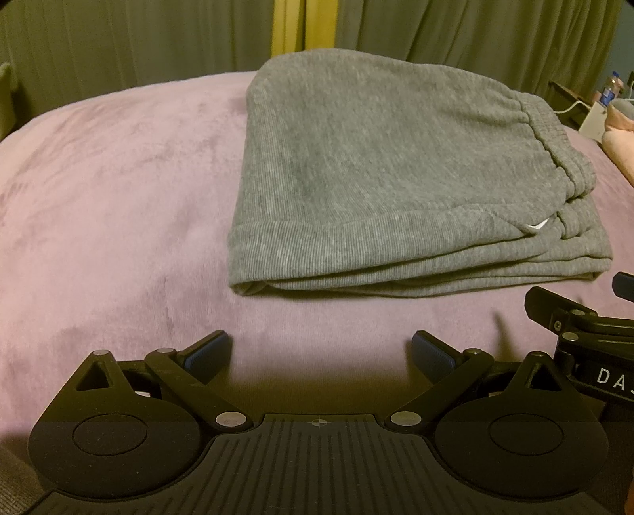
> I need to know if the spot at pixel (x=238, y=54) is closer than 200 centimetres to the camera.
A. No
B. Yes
B
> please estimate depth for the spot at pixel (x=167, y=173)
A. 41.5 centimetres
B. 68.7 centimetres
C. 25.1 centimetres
C
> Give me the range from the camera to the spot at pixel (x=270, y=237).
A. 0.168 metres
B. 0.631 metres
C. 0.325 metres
A
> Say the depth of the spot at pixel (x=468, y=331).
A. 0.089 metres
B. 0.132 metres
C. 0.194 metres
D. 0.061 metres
C
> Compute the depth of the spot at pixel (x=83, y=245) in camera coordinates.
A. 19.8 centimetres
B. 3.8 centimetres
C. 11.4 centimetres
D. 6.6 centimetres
A
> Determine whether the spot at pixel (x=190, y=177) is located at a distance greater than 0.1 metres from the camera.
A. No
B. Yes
B
